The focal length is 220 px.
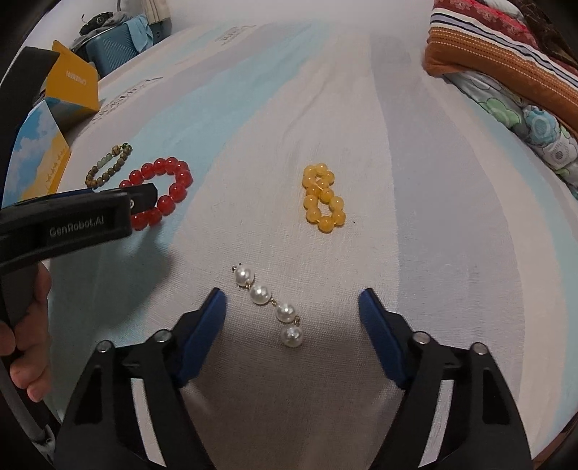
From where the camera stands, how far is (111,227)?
71 mm

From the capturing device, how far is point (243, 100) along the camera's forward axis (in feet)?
0.794

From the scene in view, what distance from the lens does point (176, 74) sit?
0.352 m

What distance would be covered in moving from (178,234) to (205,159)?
7.5 centimetres

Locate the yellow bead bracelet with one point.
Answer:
(323, 196)

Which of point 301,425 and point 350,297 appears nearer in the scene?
point 301,425

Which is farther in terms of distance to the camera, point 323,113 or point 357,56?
point 357,56

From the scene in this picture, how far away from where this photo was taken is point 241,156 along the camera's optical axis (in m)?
0.178

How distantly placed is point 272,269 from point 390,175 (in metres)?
0.127

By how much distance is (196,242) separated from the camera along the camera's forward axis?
0.441ft

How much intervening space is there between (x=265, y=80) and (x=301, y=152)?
0.699ft

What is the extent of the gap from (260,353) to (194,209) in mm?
106

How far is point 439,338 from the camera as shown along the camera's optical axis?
0.348 ft

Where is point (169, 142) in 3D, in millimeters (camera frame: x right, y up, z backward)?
(-132, 98, -192)

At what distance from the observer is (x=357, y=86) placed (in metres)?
0.295

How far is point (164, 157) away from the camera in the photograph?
0.178 m

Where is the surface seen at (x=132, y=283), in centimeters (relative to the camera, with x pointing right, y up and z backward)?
(-10.9, -3.2, -11.7)

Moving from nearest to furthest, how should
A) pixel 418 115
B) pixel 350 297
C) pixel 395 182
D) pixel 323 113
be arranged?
pixel 350 297, pixel 395 182, pixel 323 113, pixel 418 115
